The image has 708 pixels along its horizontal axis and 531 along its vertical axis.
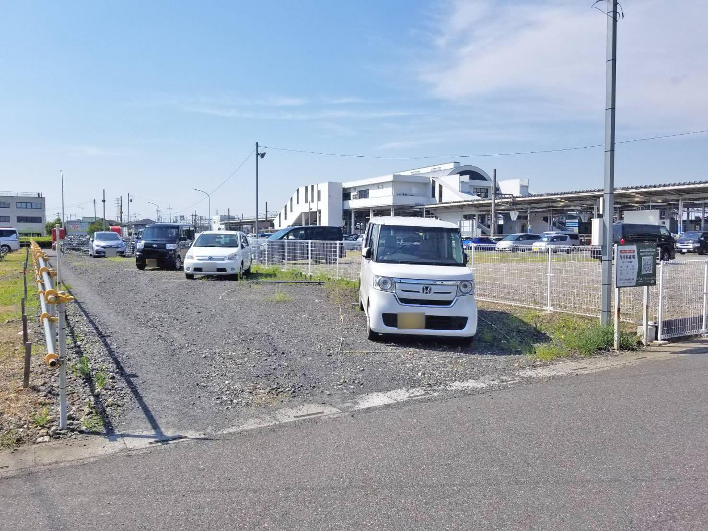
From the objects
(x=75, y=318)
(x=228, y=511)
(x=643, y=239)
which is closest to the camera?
(x=228, y=511)

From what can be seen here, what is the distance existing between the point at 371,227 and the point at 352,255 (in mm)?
6242

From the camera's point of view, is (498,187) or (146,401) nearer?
(146,401)

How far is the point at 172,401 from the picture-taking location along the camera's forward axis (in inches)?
207

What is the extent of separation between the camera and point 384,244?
8.76 m

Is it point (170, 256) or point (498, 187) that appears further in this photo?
point (498, 187)

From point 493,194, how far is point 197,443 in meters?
42.7

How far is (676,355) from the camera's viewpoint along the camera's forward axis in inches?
296

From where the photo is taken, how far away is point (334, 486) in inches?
138

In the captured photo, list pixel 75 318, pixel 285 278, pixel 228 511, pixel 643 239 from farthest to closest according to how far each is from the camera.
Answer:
1. pixel 643 239
2. pixel 285 278
3. pixel 75 318
4. pixel 228 511

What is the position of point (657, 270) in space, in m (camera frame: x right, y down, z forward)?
(4.86, 0.08, 8.38)

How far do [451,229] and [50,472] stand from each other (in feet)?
22.3

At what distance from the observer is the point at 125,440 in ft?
14.2

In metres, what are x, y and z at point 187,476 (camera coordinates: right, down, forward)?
(-1.16, 1.47, 3.66)

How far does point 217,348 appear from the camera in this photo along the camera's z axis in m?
7.26

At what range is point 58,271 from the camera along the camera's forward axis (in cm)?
695

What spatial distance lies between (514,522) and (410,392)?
2723 millimetres

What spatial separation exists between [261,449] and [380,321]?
3795mm

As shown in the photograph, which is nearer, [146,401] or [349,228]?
[146,401]

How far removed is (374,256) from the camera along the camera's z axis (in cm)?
866

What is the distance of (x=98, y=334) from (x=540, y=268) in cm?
800

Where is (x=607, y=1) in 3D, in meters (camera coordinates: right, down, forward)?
(4.03, -4.20, 8.33)

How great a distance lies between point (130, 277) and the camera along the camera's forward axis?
16.5 m
